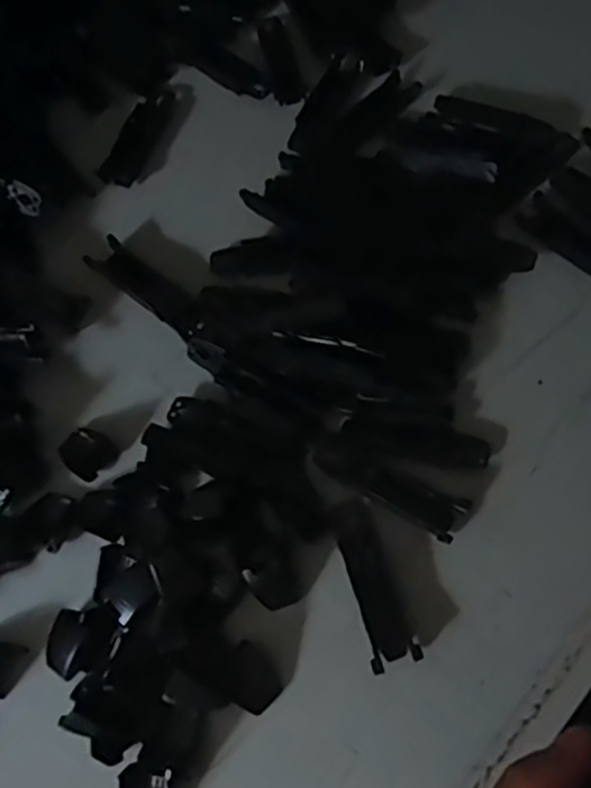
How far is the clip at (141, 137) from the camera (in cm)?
38.2
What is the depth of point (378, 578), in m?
0.277
